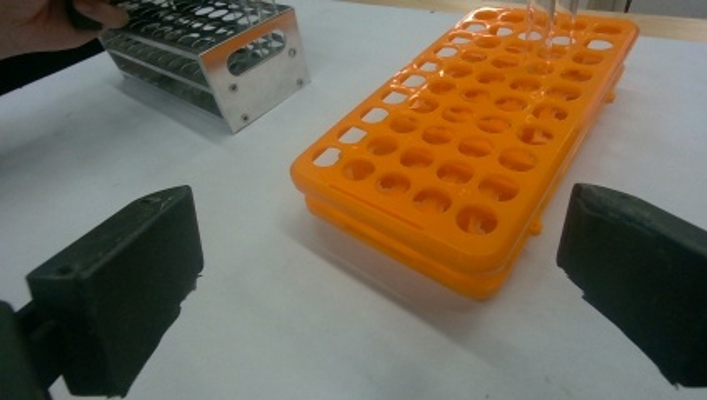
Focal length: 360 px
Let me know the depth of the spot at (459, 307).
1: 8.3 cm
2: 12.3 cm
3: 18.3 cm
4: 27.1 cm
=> 3
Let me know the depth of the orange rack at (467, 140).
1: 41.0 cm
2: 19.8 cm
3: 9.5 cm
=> 2
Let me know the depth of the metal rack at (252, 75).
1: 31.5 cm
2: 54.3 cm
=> 1
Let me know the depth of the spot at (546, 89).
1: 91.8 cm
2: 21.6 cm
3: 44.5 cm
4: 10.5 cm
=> 2
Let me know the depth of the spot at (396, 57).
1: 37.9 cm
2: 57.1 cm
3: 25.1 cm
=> 1
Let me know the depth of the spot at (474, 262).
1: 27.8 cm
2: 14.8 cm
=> 2
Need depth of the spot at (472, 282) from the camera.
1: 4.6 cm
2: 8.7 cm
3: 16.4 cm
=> 3
